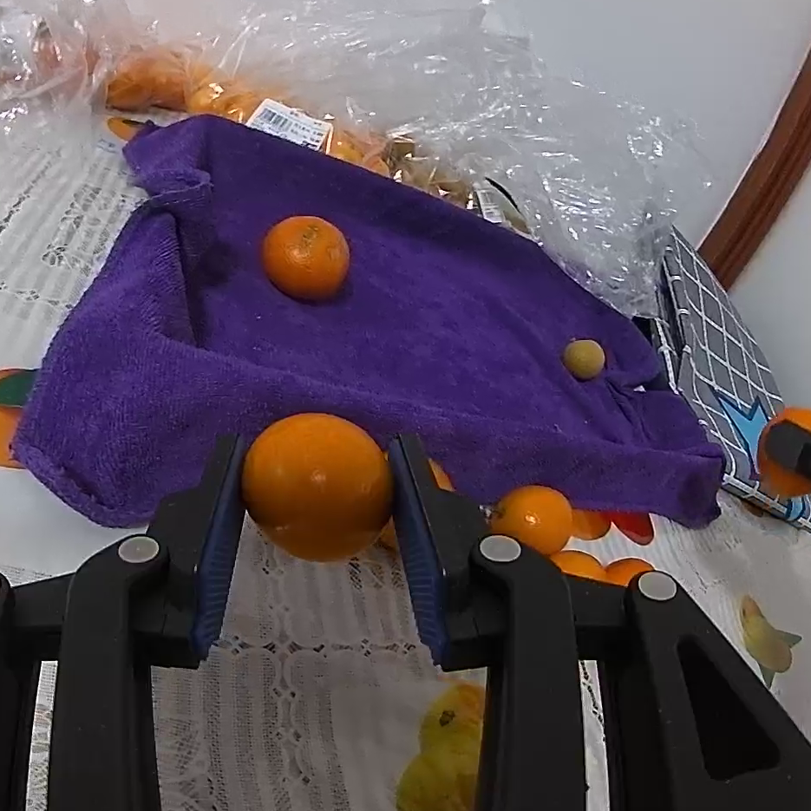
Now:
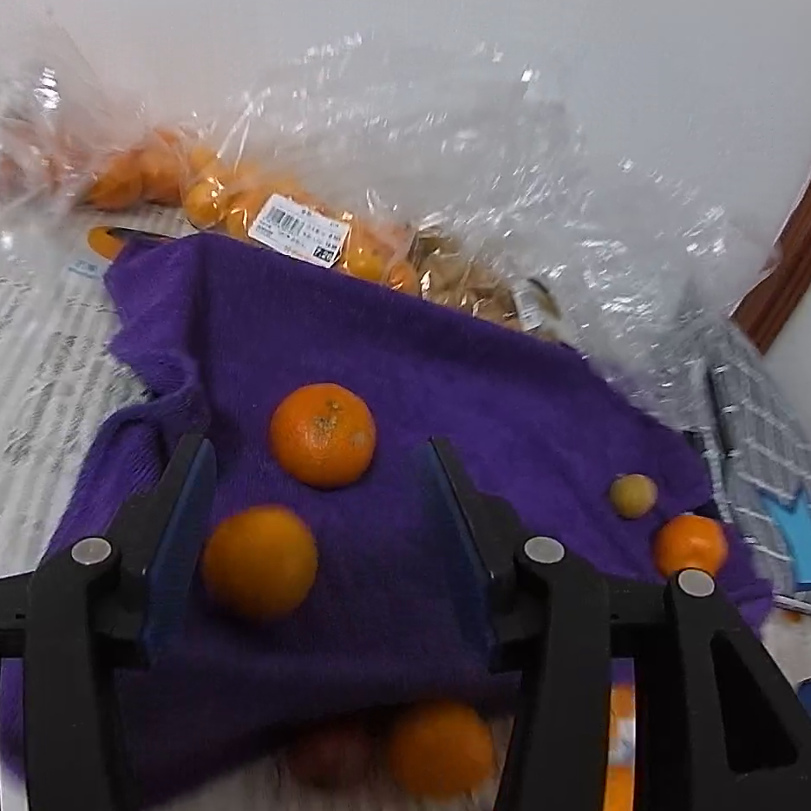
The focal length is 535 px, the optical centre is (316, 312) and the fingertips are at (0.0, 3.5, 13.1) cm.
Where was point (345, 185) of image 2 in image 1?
[327, 93]
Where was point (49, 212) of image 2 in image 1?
[77, 100]
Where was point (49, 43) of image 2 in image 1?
out of view
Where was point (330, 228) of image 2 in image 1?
[314, 126]
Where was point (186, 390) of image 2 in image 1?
[199, 188]
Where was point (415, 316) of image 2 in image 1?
[386, 193]
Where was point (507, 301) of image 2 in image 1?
[470, 196]
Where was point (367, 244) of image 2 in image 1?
[346, 139]
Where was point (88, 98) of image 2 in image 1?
[112, 11]
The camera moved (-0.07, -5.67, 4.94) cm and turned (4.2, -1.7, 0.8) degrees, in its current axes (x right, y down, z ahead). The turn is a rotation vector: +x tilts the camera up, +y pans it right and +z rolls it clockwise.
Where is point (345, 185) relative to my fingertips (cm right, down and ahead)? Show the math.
Same point in image 1: (327, 93)
Lens distortion: too large to triangulate
Depth by eye: about 36.9 cm
Right of the camera: about 2.1 cm
Down from the camera: about -9.0 cm
From the fingertips = (right, down, depth) - fingertips = (2.1, -9.0, 36.9) - (0.0, 3.5, 13.1) = (2.1, -12.5, 23.8) cm
Would the fingertips close on that exact spot? no
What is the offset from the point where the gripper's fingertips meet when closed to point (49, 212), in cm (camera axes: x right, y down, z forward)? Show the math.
Same point in image 1: (77, 100)
Lens distortion: too large to triangulate
Depth by eye: about 25.3 cm
Right of the camera: about -14.1 cm
Down from the camera: about -5.3 cm
From the fingertips = (right, down, depth) - fingertips = (-14.1, -5.3, 25.3) - (0.0, 3.5, 13.1) = (-14.1, -8.8, 12.2) cm
Would the fingertips close on that exact spot? no
